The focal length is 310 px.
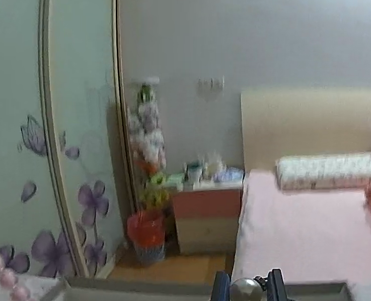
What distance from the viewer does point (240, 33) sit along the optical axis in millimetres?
2062

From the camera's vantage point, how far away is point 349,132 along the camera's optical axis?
1.88m

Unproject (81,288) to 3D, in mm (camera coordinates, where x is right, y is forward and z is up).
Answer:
(-130, 328, -155)

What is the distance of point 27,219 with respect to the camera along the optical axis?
1287 mm

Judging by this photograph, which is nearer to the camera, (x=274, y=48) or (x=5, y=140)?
(x=5, y=140)

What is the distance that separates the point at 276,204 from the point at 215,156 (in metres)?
0.77

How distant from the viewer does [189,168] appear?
6.890ft

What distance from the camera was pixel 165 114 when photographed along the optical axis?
2249 mm

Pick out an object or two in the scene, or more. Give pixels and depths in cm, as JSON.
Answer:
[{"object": "pearl pendant", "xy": [246, 291], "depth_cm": 11.3}]

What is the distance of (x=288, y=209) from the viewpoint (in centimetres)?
136.2

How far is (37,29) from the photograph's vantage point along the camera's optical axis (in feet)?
4.59

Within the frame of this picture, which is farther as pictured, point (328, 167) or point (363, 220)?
point (328, 167)

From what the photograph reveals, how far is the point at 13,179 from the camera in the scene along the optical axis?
4.041ft

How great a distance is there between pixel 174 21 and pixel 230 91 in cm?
68.4

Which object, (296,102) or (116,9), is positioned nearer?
(296,102)

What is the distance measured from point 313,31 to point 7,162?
1.99 metres

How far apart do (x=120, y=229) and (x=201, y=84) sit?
1.16 meters

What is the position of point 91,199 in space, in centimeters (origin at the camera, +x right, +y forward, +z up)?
(-57.8, 181.6, -27.7)
